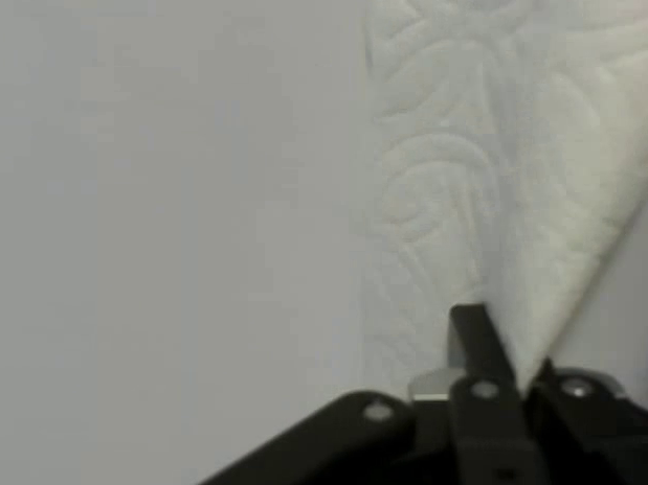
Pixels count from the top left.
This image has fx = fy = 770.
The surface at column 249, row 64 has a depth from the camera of 178 mm.
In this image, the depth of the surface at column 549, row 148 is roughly 139 mm.
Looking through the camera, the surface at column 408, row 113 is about 165 mm away.
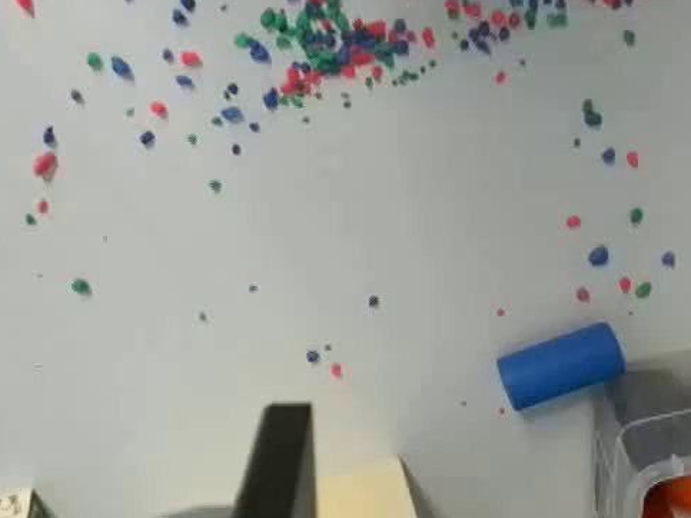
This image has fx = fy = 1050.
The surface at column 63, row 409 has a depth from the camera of 533 mm.
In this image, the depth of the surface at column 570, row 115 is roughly 491 mm.
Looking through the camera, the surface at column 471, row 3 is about 459 mm away.
